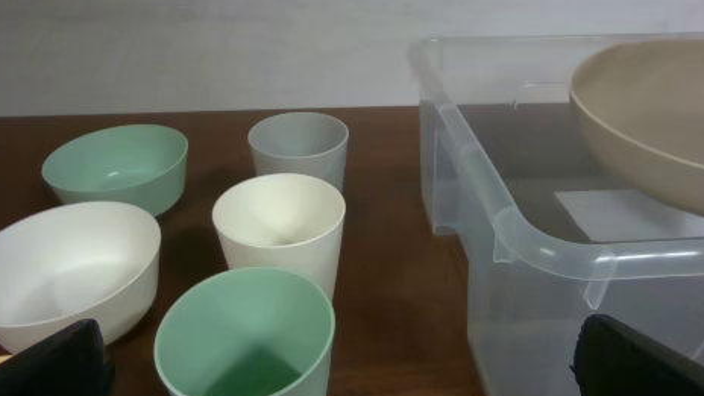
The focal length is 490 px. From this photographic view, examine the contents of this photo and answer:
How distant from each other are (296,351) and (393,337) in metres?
0.08

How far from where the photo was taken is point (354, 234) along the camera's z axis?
1.344 feet

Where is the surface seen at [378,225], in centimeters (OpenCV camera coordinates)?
(2.2, 2.3, 42.0)

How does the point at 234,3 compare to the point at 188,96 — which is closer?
the point at 234,3

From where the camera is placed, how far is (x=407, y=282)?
36.2cm

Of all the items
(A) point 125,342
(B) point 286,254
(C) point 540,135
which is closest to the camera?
(B) point 286,254

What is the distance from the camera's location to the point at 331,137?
39.0 centimetres

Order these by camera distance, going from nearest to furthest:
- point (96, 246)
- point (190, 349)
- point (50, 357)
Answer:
point (50, 357)
point (190, 349)
point (96, 246)

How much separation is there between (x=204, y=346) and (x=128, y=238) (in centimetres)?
15.3

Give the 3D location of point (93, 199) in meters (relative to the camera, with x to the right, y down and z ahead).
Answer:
(-0.204, 0.001, 0.387)

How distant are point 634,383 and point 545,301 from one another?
119mm

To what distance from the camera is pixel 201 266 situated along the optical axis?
0.38m

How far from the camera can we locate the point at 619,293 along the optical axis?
0.622ft

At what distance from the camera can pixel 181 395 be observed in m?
0.19

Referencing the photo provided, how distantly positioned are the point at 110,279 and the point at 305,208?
0.513 ft

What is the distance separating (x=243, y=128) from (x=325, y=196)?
0.968 feet

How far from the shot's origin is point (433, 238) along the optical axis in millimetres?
404

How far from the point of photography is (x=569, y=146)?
1.454ft

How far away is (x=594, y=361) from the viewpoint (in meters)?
0.09

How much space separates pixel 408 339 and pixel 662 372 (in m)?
0.26

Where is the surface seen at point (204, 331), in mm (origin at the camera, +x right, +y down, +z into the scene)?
(-72, 65, 243)

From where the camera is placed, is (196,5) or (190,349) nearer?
(190,349)
